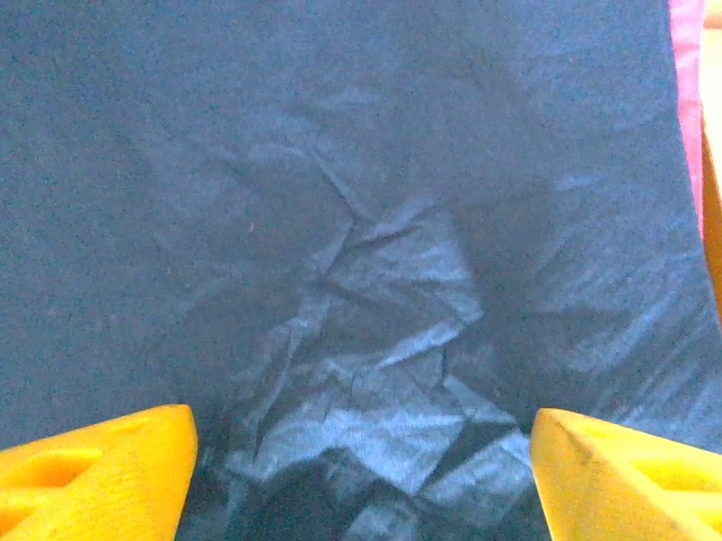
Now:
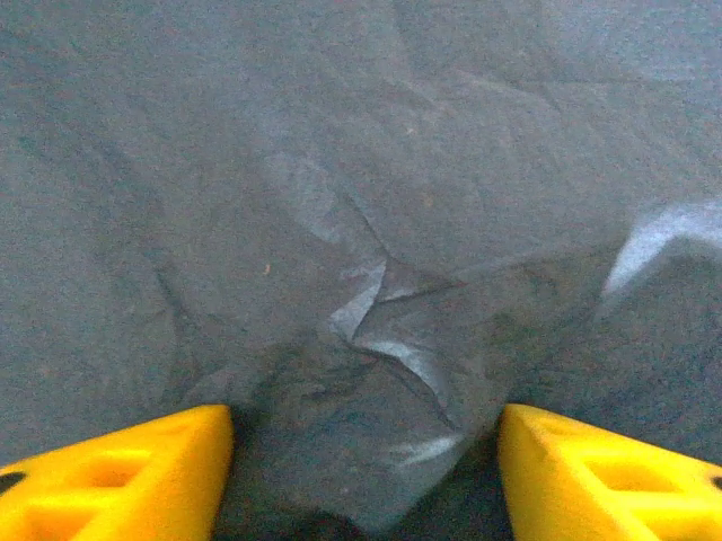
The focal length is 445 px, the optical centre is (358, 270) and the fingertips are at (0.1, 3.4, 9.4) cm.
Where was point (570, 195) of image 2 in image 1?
[486, 160]
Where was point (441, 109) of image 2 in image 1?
[390, 101]
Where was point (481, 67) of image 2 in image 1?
[420, 63]
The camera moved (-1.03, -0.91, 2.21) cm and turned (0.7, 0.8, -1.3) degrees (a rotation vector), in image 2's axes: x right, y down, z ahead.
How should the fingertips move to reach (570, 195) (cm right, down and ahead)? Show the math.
Same point in image 1: (486, 160)
Lens distortion: small
With the camera's turn undone = (486, 160) rotated by (-0.7, -0.8, 1.3) degrees = (481, 169)
Shift in x = 481 − 570 = -89 px
Pixels from centre = 481 − 358 = 123 px
Depth = (focal length × move right − pixels from centre × move ahead) ÷ shift = (445 × (-1.03) − 123 × 2.21) ÷ (-89) = (-458.35 − 271.83) ÷ (-89) = -730.18 ÷ (-89) = 8.2 cm
Right of the camera = (x − centre x) × depth ÷ focal length = (570 − 358) × 8.2 ÷ 445 = 3.9 cm
Down from the camera = (y − centre y) × depth ÷ focal length = (195 − 270) × 8.2 ÷ 445 = -1.4 cm
From the fingertips = (right, down, depth) − fingertips = (3.9, -1.4, 8.2) − (0.1, 3.4, 9.4) = (3.8, -4.8, -1.2) cm
Would closing now pinch that exact spot? no
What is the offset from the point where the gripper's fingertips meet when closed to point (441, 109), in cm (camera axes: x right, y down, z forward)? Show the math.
Same point in image 1: (390, 101)
Lens distortion: small
With the camera's turn undone = (390, 101) rotated by (-0.7, -0.8, 1.3) degrees = (387, 108)
Shift in x = 387 − 441 = -54 px
Pixels from centre = 387 − 358 = 29 px
Depth = (focal length × move right − pixels from centre × move ahead) ÷ shift = (445 × (-1.03) − 29 × 2.21) ÷ (-54) = (-458.35 − 64.09) ÷ (-54) = -522.44 ÷ (-54) = 9.7 cm
Right of the camera = (x − centre x) × depth ÷ focal length = (441 − 358) × 9.7 ÷ 445 = 1.8 cm
Down from the camera = (y − centre y) × depth ÷ focal length = (109 − 270) × 9.7 ÷ 445 = -3.5 cm
From the fingertips = (right, down, depth) − fingertips = (1.8, -3.5, 9.7) − (0.1, 3.4, 9.4) = (1.7, -6.9, 0.3) cm
Would closing now pinch that exact spot? no
